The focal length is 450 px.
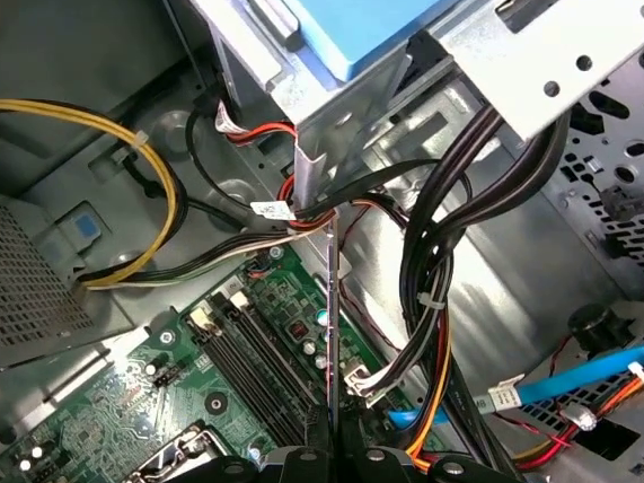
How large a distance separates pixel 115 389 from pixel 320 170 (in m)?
0.18

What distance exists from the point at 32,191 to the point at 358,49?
9.01 inches

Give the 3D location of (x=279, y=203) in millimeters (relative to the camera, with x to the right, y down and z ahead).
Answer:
(-15, -14, 161)

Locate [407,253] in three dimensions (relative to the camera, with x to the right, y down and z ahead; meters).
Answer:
(0.036, 0.005, 0.192)

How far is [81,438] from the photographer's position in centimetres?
22.5

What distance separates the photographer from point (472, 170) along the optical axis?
27.5 centimetres

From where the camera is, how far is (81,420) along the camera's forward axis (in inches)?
8.88

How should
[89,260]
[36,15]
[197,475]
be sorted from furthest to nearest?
[89,260] → [36,15] → [197,475]

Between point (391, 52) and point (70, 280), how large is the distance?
0.19 m

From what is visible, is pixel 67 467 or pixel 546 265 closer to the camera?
pixel 67 467

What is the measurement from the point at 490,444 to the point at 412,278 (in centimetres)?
7.4

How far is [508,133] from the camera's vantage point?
0.27 m

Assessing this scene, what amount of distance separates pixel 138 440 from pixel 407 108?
8.42 inches

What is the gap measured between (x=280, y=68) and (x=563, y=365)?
0.702ft

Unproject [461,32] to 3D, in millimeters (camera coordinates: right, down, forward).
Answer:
(31, -47, 101)

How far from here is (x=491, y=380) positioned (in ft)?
0.85

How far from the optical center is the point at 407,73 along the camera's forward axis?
125mm

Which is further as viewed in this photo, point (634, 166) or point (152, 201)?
point (152, 201)

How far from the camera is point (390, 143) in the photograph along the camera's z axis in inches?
8.13

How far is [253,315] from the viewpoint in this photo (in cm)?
23.0

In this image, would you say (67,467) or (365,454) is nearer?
(365,454)

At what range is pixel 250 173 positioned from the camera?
0.826ft

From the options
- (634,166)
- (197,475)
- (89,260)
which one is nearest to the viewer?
(197,475)
